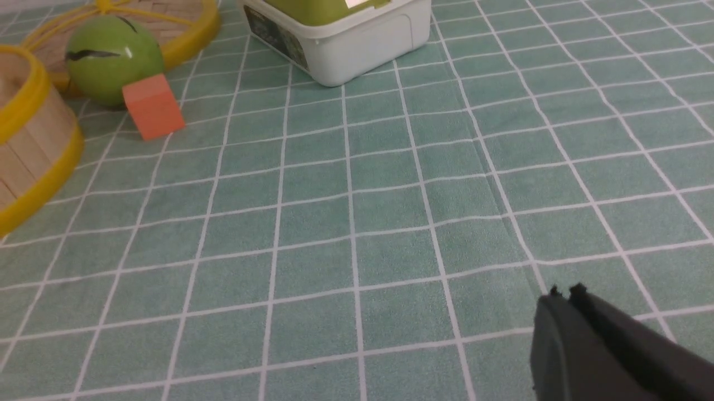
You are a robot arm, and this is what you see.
### Along the viewing direction, how far away is the point at (558, 284)? In cm, please.
26.7 cm

### So is the point at (513, 322) further from the camera than 60 cm, would you say? Reply YES or NO.
NO

### Is the distance from the camera to the point at (197, 264) smaller than the distance from the camera to the point at (481, 340)? Reply YES or NO.
NO

### Need the closer of the point at (78, 245) and the point at (433, 265) to the camera.
The point at (433, 265)

